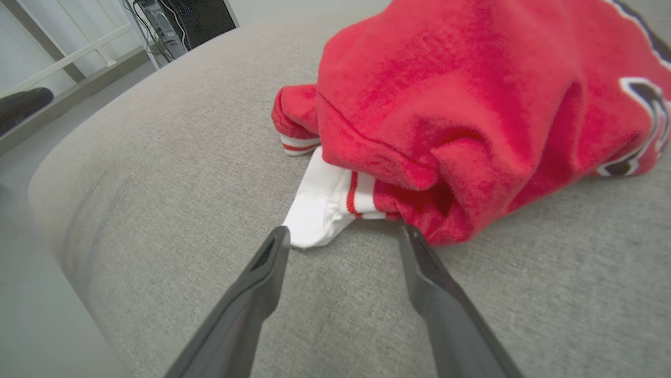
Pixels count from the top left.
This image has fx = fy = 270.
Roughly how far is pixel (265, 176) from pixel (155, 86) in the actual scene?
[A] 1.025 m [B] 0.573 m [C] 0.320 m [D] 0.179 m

C

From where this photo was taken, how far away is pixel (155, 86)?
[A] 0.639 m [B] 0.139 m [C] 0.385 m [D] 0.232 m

C

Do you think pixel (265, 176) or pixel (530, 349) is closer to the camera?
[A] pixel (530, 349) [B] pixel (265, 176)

A

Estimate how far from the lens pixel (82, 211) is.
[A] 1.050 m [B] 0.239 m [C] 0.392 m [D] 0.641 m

B

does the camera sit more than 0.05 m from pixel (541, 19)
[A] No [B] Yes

B

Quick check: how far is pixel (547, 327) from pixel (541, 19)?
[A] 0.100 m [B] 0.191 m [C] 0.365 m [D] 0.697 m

A

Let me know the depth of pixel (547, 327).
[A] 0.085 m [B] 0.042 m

A

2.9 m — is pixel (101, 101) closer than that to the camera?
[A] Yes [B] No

A

